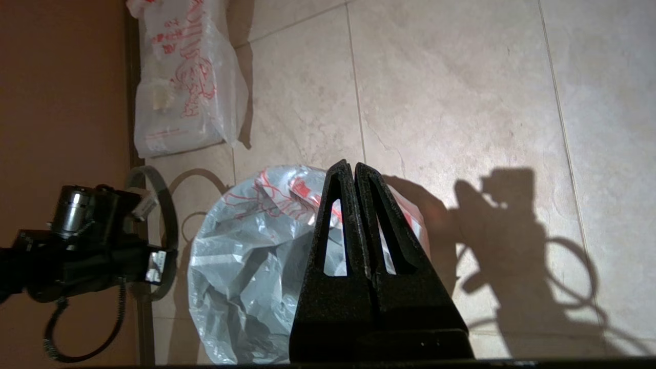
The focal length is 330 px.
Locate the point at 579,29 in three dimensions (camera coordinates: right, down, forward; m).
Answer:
(0.351, -0.218, 0.458)

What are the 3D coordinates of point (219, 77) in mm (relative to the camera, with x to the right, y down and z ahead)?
(-213, -206, 628)

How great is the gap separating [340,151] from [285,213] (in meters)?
0.243

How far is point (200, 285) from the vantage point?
0.402 meters

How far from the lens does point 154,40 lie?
0.761m

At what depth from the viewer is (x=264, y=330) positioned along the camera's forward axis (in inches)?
17.06

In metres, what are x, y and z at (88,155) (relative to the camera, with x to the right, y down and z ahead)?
(-0.563, -0.068, 0.759)

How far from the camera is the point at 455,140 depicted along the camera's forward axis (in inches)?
20.79

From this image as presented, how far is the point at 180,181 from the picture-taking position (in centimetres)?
80.5

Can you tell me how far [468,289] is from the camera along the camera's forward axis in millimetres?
508

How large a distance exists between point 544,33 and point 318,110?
381 millimetres

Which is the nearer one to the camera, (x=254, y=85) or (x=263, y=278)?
(x=263, y=278)

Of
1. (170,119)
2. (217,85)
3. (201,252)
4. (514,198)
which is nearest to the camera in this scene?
(201,252)

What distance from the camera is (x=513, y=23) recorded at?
495 mm

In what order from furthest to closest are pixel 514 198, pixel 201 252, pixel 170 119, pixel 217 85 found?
pixel 170 119 > pixel 217 85 > pixel 514 198 > pixel 201 252

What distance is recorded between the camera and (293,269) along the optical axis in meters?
0.464

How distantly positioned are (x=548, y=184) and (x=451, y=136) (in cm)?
15.4

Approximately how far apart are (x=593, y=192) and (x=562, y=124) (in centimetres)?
10.3

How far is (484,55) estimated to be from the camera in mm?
512

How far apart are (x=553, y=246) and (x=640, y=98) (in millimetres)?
223

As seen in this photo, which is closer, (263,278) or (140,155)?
(263,278)

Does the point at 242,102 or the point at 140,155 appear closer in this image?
the point at 242,102

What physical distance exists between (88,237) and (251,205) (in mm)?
217
